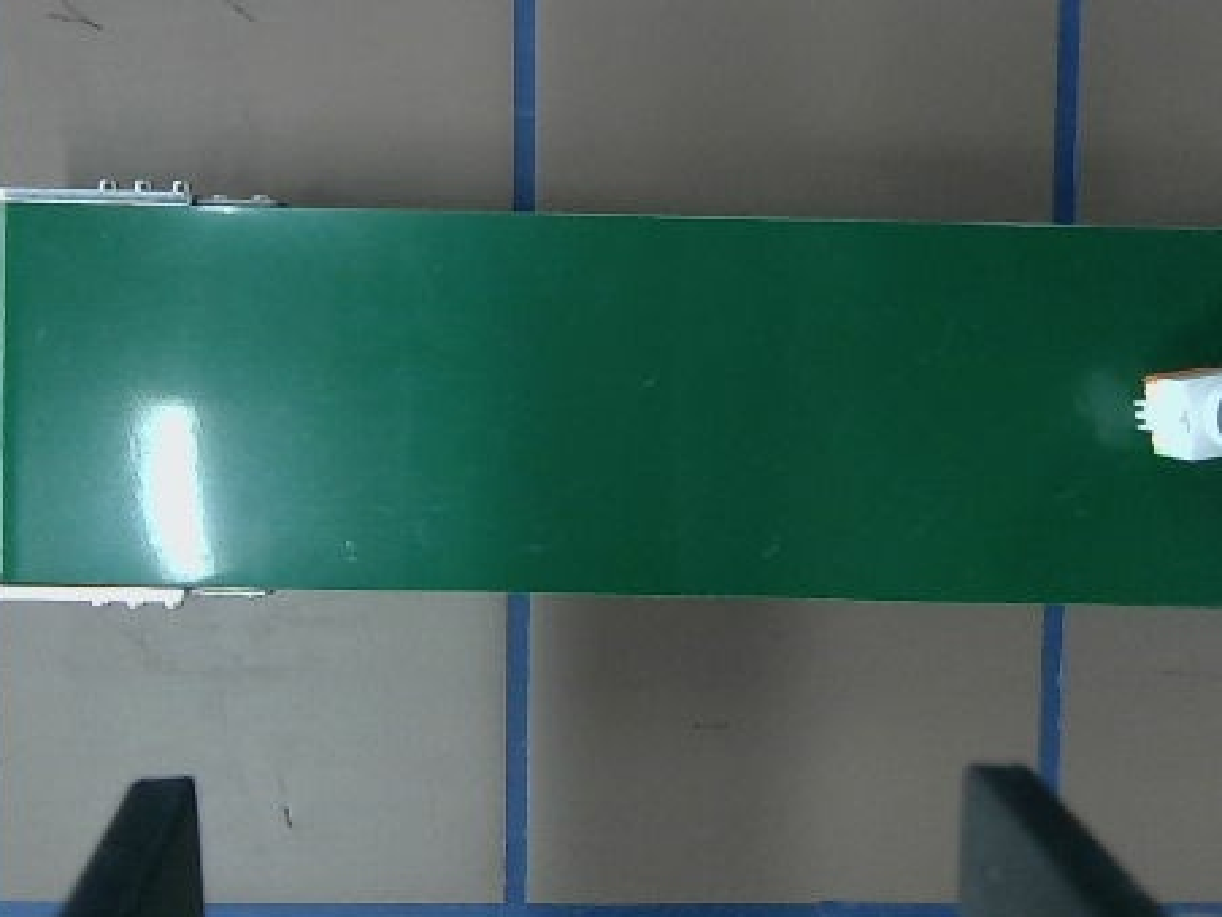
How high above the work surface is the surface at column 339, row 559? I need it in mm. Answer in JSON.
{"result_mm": 69}
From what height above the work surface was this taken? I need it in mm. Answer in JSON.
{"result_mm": 559}
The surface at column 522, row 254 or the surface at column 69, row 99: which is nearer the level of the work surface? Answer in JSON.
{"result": "surface at column 69, row 99"}
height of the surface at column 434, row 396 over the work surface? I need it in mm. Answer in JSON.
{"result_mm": 69}
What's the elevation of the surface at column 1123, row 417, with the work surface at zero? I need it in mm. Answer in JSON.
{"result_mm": 68}
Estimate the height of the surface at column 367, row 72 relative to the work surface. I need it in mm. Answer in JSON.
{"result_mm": 0}
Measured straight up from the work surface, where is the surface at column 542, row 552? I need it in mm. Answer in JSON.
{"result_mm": 69}
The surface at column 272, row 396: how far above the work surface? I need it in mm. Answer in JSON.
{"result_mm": 69}
